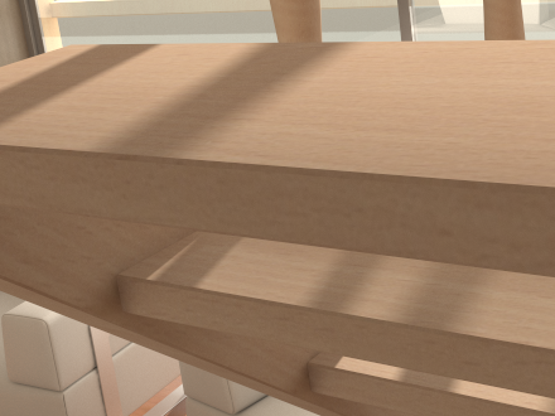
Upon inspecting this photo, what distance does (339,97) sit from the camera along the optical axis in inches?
19.5

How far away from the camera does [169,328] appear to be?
2.82 ft

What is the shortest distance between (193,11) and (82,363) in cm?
247

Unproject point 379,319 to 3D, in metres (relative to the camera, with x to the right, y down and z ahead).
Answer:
(0.06, 0.07, 0.68)

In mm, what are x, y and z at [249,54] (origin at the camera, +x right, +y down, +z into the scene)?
(-16, -86, 622)

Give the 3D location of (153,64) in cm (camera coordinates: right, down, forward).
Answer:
(-7, -8, 63)

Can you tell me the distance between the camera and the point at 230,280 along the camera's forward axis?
77cm

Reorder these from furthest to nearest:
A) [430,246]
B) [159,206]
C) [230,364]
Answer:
[230,364] → [159,206] → [430,246]

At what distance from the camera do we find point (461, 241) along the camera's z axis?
37cm

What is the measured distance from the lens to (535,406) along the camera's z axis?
89 cm

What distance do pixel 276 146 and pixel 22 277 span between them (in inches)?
13.9

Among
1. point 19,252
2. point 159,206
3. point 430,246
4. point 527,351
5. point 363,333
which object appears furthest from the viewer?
point 19,252

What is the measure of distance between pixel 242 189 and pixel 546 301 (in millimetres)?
312

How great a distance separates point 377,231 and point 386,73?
0.16 meters

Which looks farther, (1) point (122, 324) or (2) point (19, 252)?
(1) point (122, 324)

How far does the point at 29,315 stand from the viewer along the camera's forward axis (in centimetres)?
280

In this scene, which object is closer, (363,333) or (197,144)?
(197,144)

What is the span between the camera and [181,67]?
614mm

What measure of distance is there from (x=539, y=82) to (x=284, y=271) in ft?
1.08

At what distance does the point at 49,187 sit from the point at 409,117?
0.16 metres

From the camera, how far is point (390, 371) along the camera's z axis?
0.98 meters

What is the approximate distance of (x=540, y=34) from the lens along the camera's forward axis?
4.06 m

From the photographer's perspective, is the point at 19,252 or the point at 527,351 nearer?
the point at 527,351
